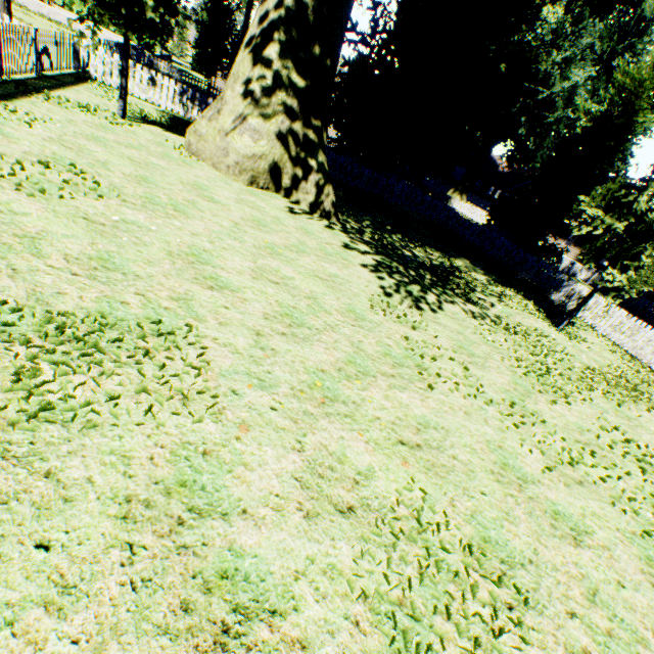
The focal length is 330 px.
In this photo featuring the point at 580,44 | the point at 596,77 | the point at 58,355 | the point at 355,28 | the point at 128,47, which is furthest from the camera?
the point at 596,77

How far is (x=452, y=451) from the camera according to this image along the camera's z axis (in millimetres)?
4168

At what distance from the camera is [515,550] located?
10.9 ft

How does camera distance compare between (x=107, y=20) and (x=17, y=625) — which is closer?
(x=17, y=625)

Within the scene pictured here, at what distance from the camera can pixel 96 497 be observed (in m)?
2.27

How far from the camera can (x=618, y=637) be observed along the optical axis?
3021mm

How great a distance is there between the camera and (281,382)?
12.8 ft

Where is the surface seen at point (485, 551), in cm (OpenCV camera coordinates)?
(155, 218, 318)

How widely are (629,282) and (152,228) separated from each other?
11854 mm

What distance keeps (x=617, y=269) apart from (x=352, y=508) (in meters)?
12.1

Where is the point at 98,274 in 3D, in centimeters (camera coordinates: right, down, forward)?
(-289, -67, 414)

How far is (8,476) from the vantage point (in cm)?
216

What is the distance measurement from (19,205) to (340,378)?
515 cm

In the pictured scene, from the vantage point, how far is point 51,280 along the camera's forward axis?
3.73m

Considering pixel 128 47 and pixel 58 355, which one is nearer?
pixel 58 355

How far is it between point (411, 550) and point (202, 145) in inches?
462

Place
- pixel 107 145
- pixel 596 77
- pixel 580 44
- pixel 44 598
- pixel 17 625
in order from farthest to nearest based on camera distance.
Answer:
pixel 596 77 > pixel 580 44 > pixel 107 145 > pixel 44 598 > pixel 17 625

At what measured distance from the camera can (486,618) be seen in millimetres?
2676

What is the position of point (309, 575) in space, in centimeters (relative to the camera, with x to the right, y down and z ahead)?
(-13, 183, 241)

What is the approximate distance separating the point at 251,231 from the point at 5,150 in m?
4.41

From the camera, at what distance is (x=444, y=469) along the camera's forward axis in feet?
12.6

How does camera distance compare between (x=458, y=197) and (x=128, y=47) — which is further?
(x=458, y=197)

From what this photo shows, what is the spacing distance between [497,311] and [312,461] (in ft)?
34.7
